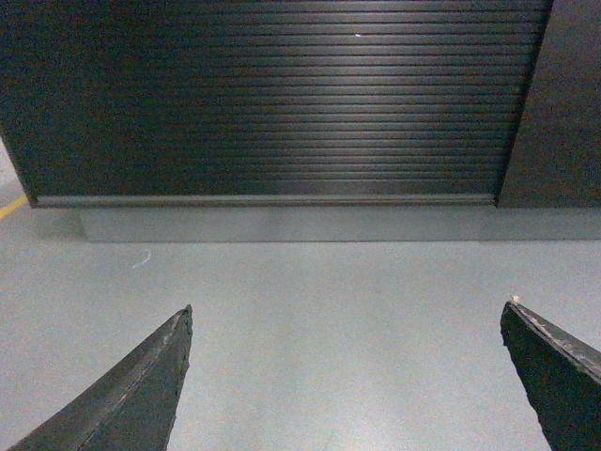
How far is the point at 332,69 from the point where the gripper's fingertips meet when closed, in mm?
887

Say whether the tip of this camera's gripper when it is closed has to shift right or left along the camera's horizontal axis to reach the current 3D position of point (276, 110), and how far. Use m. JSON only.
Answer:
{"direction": "left", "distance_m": 0.089}

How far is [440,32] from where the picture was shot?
87.0cm

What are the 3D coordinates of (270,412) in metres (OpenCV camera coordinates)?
(-0.070, 0.332, 0.695)

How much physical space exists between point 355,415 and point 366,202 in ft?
1.867

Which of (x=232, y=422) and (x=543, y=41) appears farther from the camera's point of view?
(x=543, y=41)

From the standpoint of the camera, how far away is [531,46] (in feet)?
2.906

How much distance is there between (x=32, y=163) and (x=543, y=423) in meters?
1.250

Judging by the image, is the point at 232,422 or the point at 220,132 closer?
the point at 232,422

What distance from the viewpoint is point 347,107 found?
95.9 centimetres

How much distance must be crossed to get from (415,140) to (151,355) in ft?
3.278

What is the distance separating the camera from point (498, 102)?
0.948 meters

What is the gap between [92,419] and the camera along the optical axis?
65 mm

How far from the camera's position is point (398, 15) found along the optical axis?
85.6 cm

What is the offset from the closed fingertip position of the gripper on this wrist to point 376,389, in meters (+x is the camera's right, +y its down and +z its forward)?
(0.121, 0.281, 0.628)

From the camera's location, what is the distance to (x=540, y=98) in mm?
925

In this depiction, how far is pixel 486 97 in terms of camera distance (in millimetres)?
940

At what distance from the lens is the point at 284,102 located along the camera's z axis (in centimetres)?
92.0

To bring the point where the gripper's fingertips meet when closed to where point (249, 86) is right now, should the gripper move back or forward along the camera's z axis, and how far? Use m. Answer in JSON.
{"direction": "forward", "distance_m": 0.801}

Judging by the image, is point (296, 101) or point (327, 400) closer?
point (327, 400)

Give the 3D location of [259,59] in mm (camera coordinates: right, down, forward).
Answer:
(-115, -402, 875)

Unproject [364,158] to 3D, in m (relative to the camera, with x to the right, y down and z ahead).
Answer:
(0.150, -0.199, 1.012)

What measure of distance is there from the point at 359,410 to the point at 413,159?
0.643 m

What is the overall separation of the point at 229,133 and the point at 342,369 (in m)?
0.622

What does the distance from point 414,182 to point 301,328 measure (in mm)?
506
